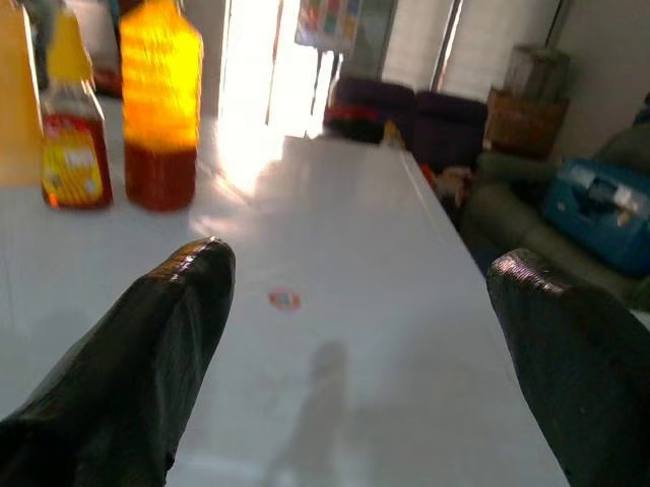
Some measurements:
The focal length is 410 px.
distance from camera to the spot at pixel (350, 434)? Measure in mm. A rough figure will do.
242 millimetres
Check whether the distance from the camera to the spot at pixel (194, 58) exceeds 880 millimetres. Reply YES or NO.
NO
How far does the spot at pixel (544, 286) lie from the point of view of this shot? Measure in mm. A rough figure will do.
80 millimetres
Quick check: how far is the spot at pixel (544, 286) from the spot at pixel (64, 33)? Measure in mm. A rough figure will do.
438 millimetres
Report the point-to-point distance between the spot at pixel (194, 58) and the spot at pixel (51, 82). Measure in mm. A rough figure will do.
128 millimetres
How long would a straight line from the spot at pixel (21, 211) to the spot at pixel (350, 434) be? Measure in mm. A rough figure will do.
369 millimetres
